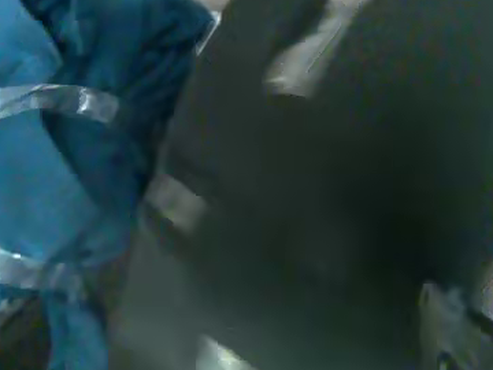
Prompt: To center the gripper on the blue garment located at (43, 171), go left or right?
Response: Left, as far as I can tell.

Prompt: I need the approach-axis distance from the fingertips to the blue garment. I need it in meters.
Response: 0.087 m more.

